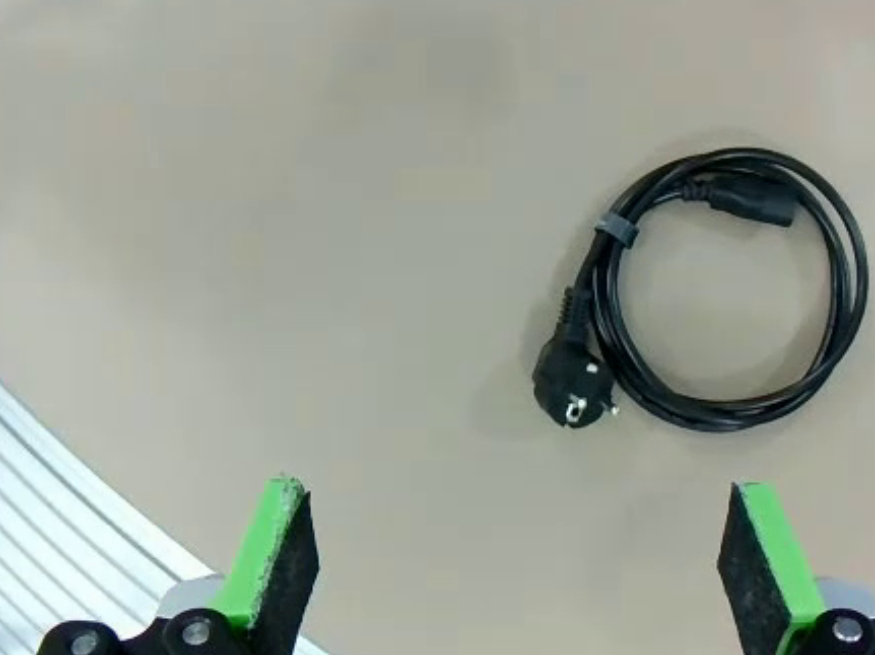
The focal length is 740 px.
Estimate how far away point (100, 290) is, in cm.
40.0
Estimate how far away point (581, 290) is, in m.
0.369
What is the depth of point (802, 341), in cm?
38.0
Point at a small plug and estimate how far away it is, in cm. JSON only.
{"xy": [569, 378], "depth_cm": 35.0}
